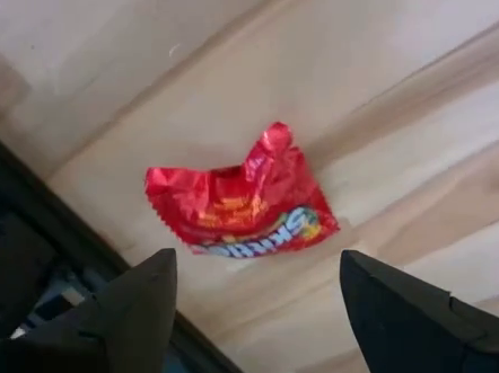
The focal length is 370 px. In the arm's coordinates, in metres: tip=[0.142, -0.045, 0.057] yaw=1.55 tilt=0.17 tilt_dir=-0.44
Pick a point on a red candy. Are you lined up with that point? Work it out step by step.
Red candy: pixel (241, 204)
Where the gripper would land: (260, 195)
Offset right in the image ≈ -0.007 m
Offset up in the image ≈ -0.005 m
Image right, in the arm's axes = (cos(yaw), sin(yaw)) = (cos(1.55), sin(1.55)) = (0.021, 1.000)
Image up, in the arm's axes = (-sin(yaw), cos(yaw)) = (-1.000, 0.021)
Move = offset right × image right + offset up × image up = -0.007 × (0.021, 1.000) + (-0.005) × (-1.000, 0.021) = (0.005, -0.007) m
Goal = tip + move = (0.142, -0.045) + (0.005, -0.007) = (0.147, -0.052) m
Distance to move = √(0.005² + (-0.007)²) = 0.009 m
Lined up (within 0.02 m)? 0.009 < 0.02, so yes
